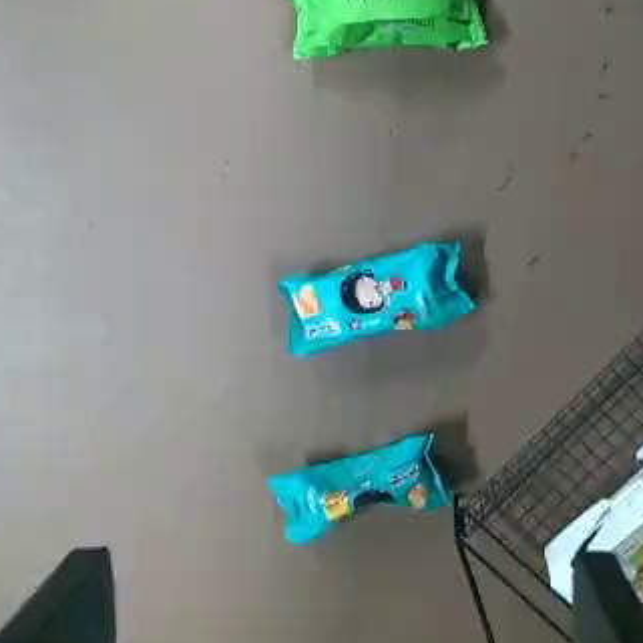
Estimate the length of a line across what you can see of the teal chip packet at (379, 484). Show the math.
Actual size ≈ 10.9 cm
Endpoints: (283, 512), (434, 469)
Size in the image = √((434 - 283)² + (512 - 469)²) = 157 px
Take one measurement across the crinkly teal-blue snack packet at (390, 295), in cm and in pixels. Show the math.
Actual size ≈ 11.3 cm
Endpoints: (291, 319), (457, 279)
Size in the image = √((457 - 291)² + (319 - 279)²) = 171 px
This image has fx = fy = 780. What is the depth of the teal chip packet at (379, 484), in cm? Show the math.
Distance = focal length × actual size / size in the image = 780 × 10.9 / 157 = 54.2 cm
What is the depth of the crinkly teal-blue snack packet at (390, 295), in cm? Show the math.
Distance = focal length × actual size / size in the image = 780 × 11.3 / 171 = 51.5 cm
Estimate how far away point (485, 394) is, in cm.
55.2
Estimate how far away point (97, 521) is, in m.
0.590
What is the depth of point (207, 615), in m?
0.597
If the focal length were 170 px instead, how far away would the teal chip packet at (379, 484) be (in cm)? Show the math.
Distance = focal length × actual size / size in the image = 170 × 10.9 / 157 = 11.8 cm
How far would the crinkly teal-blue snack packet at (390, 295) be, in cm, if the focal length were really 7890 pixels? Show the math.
Distance = focal length × actual size / size in the image = 7890 × 11.3 / 171 = 521.4 cm
